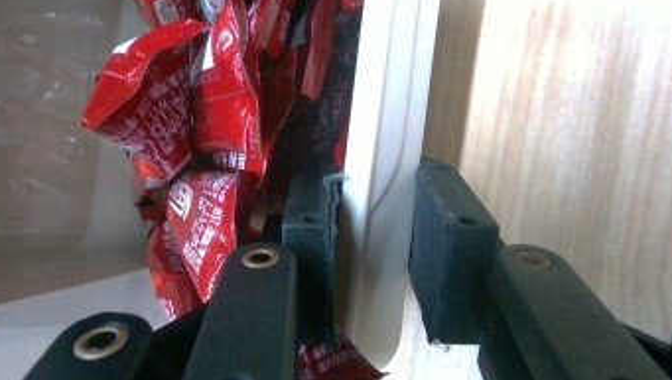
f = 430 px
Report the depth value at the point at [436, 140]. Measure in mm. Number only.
146
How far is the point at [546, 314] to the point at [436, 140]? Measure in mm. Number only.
94
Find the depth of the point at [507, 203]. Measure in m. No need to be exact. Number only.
0.13
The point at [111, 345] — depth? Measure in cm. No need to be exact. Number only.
6
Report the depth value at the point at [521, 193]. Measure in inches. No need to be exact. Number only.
5
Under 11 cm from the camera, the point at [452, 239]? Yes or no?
yes
